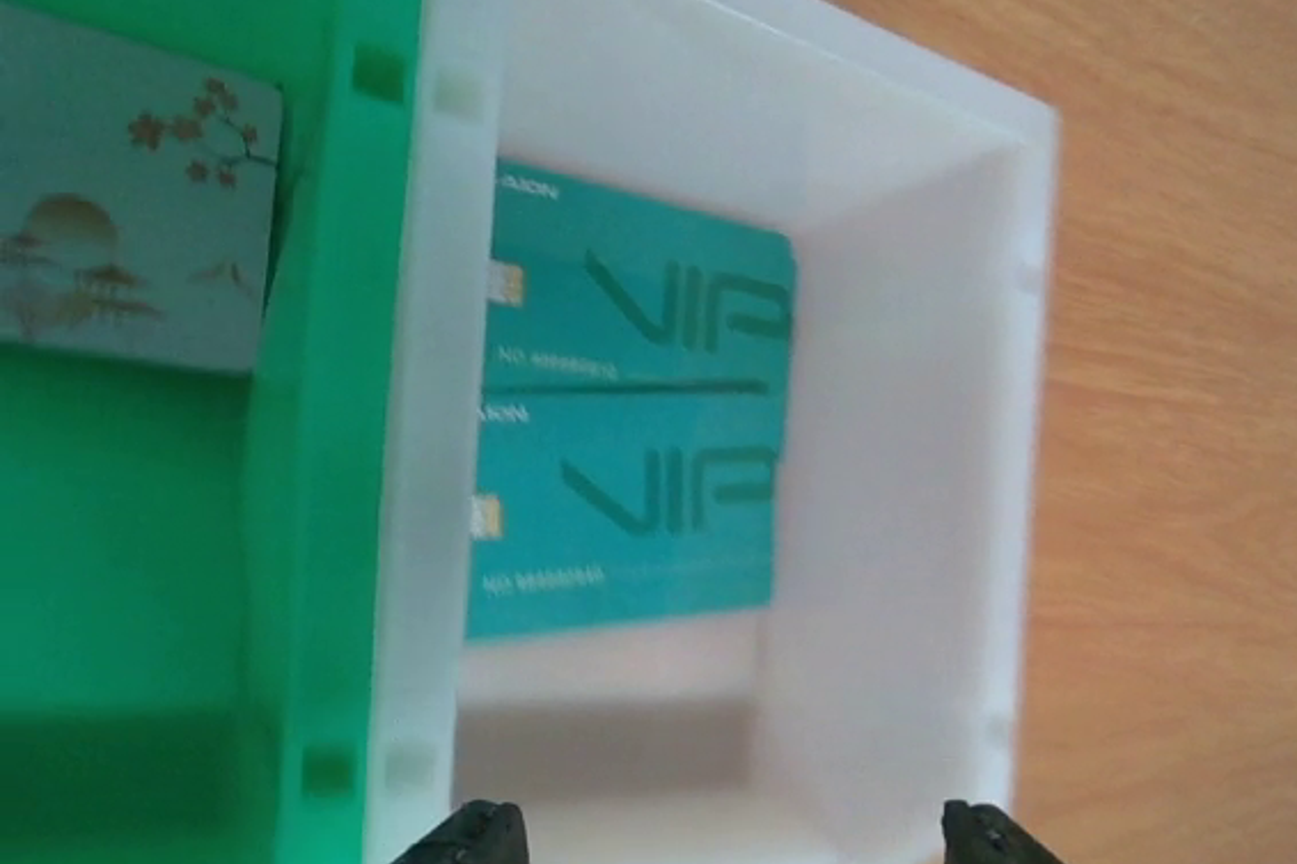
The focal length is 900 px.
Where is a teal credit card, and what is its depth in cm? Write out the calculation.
Position in the image: (638, 340)
Edge pixels: (619, 623), (648, 200)
Span in the image = sqrt((648 - 619)^2 + (623 - 200)^2) = 424 px
Real span ≈ 9.9 cm
Distance = focal length * real span / span in the image = 900 * 9.9 / 424 = 21.0 cm
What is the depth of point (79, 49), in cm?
15.1
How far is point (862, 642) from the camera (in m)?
0.204
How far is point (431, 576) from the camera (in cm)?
11.8
